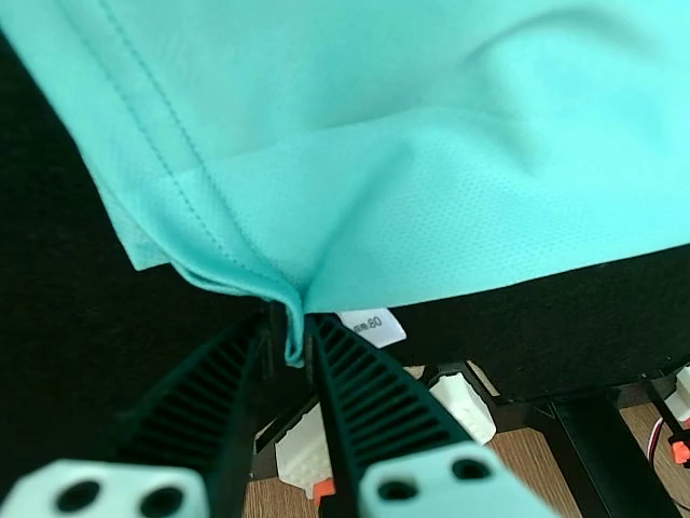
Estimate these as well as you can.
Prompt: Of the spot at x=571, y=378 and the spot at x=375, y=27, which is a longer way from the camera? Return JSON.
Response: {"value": "spot at x=571, y=378"}

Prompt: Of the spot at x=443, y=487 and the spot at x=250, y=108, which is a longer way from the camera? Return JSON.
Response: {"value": "spot at x=250, y=108"}

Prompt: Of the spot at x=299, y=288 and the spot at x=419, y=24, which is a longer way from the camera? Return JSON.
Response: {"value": "spot at x=299, y=288"}

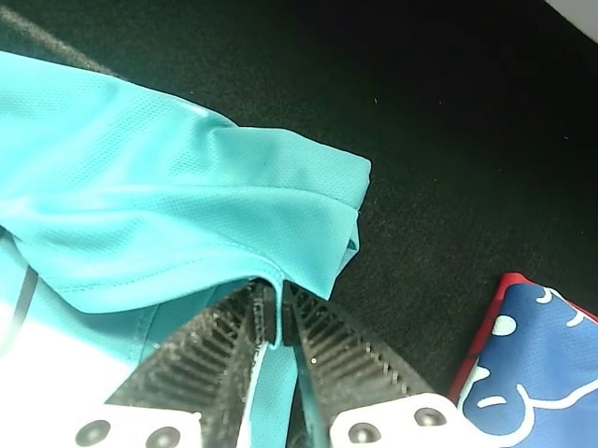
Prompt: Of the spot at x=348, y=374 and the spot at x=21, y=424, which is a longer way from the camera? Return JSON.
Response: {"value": "spot at x=21, y=424"}

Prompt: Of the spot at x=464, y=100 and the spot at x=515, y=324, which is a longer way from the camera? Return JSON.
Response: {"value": "spot at x=464, y=100"}

